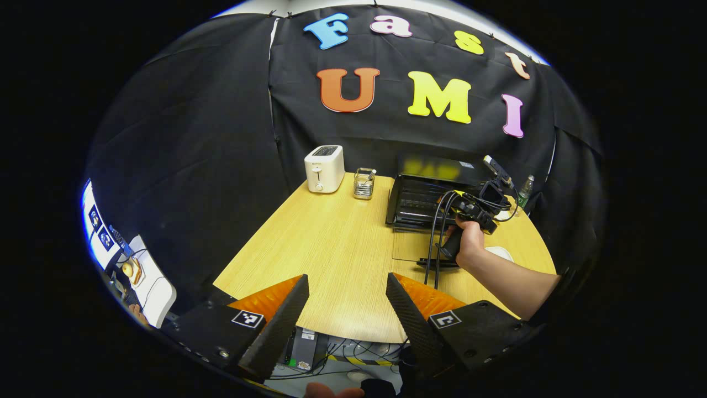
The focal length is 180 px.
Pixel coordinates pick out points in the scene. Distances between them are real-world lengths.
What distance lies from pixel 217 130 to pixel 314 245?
621mm

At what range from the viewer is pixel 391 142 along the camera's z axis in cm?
76.5

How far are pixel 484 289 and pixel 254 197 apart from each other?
0.992 m

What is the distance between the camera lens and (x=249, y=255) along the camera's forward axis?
38.6 cm

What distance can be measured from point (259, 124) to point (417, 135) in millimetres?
736

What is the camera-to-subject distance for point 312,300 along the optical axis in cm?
30.4

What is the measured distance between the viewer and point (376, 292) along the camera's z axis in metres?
0.326

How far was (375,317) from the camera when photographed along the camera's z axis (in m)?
0.272

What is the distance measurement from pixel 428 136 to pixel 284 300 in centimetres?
85.0

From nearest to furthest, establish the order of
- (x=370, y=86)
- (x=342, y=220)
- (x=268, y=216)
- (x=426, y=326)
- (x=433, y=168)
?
(x=426, y=326), (x=433, y=168), (x=342, y=220), (x=370, y=86), (x=268, y=216)

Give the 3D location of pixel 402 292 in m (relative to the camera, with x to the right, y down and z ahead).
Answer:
(0.036, 0.073, 0.109)

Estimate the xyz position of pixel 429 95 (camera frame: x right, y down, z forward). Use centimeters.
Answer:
(35.6, -56.6, 61.4)

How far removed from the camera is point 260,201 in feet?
2.733

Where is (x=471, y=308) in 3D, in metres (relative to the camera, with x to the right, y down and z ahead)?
(0.068, 0.069, 0.066)

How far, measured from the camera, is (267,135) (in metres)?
0.727

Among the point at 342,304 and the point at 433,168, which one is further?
the point at 433,168

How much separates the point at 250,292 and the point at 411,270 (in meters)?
0.376

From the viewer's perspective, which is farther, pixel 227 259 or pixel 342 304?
pixel 227 259

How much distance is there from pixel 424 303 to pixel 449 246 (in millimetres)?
230

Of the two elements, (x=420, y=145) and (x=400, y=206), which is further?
(x=420, y=145)

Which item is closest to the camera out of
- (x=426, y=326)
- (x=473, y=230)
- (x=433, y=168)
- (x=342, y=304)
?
(x=426, y=326)

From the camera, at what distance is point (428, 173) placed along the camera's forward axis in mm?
413

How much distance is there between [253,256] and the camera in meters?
0.387
